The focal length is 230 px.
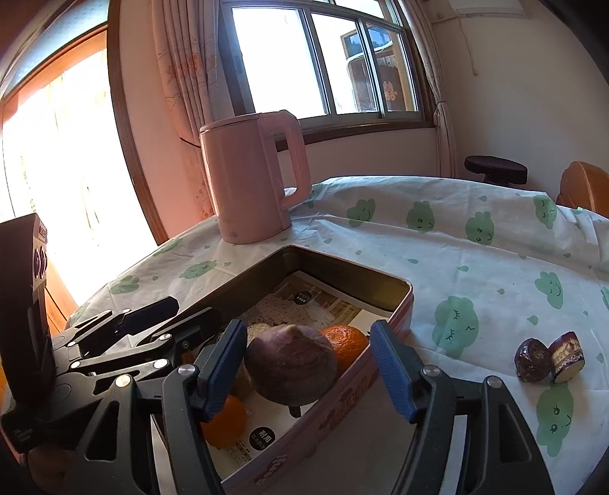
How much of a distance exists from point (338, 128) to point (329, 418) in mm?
1432

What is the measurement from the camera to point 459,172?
181.9cm

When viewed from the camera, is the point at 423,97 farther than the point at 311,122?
Yes

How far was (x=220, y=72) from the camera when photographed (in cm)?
75.4

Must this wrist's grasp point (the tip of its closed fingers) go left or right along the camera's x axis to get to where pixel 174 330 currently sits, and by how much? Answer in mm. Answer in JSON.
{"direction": "left", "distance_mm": 79}

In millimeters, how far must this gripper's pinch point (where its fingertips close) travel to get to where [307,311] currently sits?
99

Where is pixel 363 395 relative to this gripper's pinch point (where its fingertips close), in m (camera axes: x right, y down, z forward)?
(0.038, 0.056, 0.011)

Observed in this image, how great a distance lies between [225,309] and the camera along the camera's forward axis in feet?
0.73

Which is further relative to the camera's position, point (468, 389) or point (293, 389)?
point (293, 389)

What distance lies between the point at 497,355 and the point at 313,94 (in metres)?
1.52

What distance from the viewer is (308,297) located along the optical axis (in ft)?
0.80

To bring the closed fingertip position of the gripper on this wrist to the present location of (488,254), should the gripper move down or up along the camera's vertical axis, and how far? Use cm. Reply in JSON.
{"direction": "up", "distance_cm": 4.6}

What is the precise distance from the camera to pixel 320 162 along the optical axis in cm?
125.0

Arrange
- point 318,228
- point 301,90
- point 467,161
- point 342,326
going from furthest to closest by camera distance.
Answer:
point 467,161 → point 301,90 → point 318,228 → point 342,326

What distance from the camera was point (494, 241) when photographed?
0.24 m

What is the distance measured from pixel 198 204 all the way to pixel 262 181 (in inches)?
27.98

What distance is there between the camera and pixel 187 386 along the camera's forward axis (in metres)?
0.07

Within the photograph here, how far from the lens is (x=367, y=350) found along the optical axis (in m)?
0.12

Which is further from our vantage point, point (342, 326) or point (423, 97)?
point (423, 97)

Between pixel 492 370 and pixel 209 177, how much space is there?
458 mm

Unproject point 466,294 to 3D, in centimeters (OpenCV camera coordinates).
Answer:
(15.7, 3.2, 19.1)

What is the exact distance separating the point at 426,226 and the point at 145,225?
110.9 cm

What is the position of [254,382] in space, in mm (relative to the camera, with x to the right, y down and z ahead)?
(-26, 58, 101)

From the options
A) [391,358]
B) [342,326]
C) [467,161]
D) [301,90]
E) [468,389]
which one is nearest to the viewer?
[468,389]

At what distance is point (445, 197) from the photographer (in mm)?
291

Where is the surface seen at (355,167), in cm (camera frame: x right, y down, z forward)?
(31.1, -61.2, 139.7)

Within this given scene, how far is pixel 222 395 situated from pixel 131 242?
1.14 m
